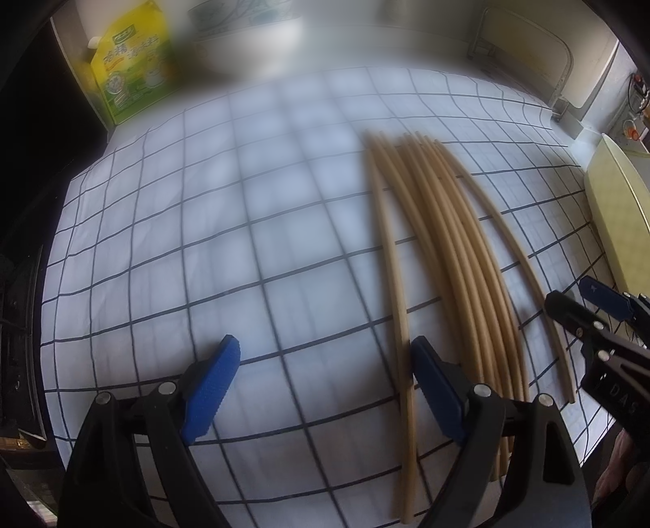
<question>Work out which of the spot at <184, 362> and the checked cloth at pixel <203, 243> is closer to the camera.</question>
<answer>The spot at <184, 362> is closer to the camera.</answer>
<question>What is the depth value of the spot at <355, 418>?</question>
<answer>Roughly 104 millimeters from the viewpoint.</answer>
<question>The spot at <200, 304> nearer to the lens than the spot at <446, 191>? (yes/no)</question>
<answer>Yes</answer>
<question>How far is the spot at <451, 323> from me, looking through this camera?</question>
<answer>Maybe 119 millimeters.</answer>
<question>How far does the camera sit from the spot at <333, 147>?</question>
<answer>168 millimeters, roughly.</answer>
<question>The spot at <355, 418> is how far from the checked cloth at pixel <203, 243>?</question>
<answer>roughly 131 millimeters</answer>
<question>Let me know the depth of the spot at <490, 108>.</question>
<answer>I'd say 205 millimeters.</answer>
